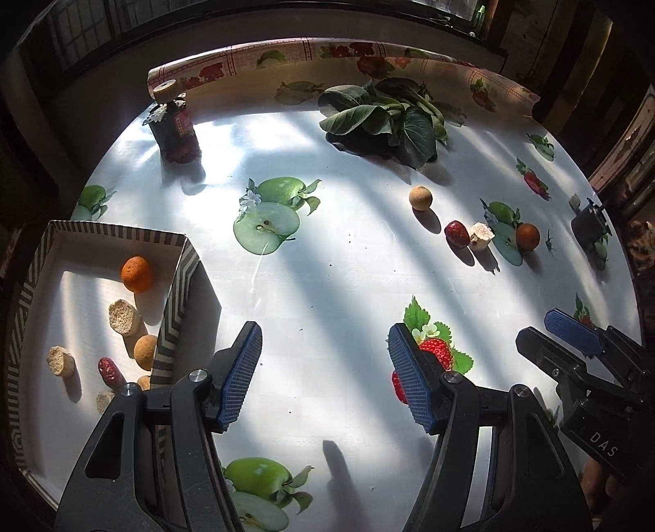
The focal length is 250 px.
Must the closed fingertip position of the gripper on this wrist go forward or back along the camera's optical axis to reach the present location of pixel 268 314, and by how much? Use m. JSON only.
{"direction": "forward", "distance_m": 0.057}

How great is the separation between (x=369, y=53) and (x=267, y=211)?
1.082ft

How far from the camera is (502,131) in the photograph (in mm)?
354

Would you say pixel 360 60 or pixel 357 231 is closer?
pixel 357 231

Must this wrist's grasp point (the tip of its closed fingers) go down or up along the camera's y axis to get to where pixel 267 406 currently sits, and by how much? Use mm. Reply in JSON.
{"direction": "down", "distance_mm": 64}

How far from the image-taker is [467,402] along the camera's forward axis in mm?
61

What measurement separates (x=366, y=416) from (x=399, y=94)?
0.446 meters

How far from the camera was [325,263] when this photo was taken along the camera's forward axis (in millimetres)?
208

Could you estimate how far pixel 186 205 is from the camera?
0.228 m

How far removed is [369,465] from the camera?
0.459ft

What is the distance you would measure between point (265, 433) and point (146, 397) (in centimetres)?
11.2

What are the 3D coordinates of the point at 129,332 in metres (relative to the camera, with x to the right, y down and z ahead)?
(-0.158, 0.053, 0.155)

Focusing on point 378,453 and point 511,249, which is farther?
point 511,249

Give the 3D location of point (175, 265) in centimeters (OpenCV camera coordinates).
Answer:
(-13.1, -0.2, 19.4)

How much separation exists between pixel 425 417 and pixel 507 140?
51.1 cm

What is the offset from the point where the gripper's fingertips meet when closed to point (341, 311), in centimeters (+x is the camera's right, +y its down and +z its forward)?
(1.3, -0.1, 6.0)

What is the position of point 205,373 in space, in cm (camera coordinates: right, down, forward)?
(-4.2, 3.7, 7.6)

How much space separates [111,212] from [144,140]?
13.8 centimetres

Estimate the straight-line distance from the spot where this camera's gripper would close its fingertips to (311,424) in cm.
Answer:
8.0

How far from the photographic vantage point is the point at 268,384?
0.164 meters

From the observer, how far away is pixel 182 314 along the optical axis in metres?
0.177

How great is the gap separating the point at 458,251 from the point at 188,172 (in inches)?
12.09

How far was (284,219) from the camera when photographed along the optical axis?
0.738 ft

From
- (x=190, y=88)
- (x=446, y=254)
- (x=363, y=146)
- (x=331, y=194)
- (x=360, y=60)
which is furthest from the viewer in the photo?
(x=360, y=60)

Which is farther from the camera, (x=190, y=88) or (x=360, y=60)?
(x=360, y=60)

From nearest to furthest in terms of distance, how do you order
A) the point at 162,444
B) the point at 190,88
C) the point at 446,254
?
the point at 162,444 < the point at 446,254 < the point at 190,88

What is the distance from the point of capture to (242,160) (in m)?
0.258
